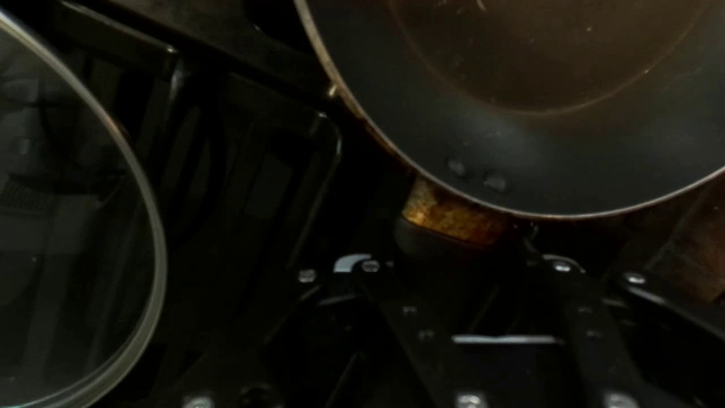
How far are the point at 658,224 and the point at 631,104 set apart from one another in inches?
6.24

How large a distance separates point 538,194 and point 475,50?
0.202 feet

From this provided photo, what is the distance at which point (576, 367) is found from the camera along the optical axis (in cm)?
7.7

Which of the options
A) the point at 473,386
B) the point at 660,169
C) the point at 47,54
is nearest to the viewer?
the point at 473,386

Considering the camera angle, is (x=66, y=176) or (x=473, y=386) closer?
(x=473, y=386)

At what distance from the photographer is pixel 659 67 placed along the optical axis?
170mm

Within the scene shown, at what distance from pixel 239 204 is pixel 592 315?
15.7 centimetres

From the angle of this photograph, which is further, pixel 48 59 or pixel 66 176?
pixel 66 176

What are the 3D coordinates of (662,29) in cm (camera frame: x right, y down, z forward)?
(11.9, -7.1, 16.6)

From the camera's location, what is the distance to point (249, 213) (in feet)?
0.668

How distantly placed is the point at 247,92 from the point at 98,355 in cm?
13.5

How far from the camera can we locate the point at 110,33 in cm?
16.2

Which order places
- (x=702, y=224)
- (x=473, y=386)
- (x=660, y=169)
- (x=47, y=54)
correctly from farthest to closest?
(x=702, y=224) > (x=660, y=169) > (x=47, y=54) > (x=473, y=386)

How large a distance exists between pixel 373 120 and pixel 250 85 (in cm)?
7.9

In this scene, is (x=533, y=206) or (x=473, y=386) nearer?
(x=473, y=386)

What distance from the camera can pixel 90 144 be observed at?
154 millimetres

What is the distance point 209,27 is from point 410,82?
8.4 cm

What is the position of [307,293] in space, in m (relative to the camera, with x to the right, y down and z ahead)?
(-0.015, 0.023, 0.111)

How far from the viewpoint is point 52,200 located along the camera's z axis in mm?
167

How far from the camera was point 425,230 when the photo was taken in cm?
14.7

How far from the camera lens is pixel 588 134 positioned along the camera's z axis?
0.552 feet

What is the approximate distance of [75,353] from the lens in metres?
0.192

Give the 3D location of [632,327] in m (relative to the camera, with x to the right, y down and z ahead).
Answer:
(0.073, 0.033, 0.114)
